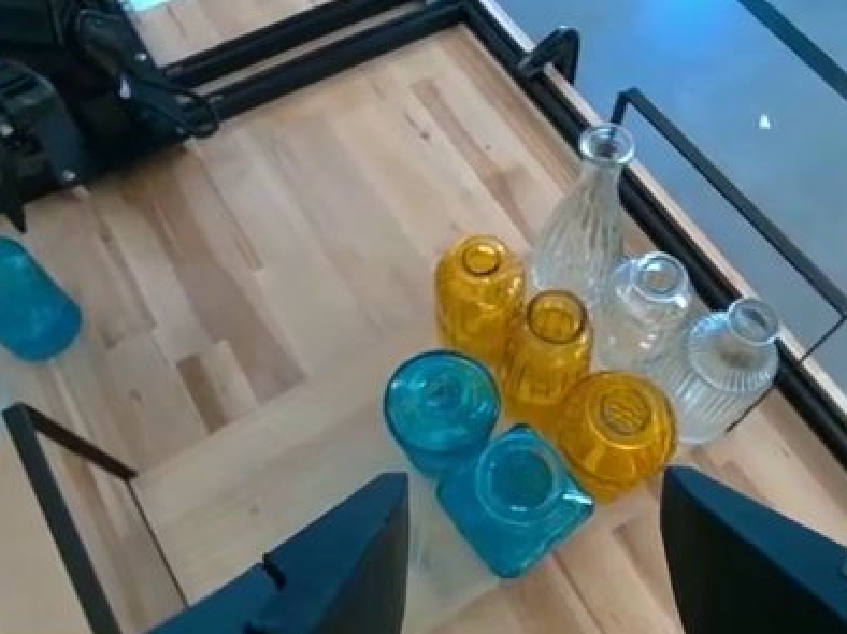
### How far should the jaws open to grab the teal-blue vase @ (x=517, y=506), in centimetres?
About 6.7 centimetres across.

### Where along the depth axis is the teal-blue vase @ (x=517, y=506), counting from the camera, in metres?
Somewhere near 0.350 metres.

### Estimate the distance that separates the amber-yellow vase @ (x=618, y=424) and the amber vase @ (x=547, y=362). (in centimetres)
Best guess: 5.6 centimetres.

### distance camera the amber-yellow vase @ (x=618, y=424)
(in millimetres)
It's 397 millimetres away.

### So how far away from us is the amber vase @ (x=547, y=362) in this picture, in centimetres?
I'd estimate 41.7 centimetres.

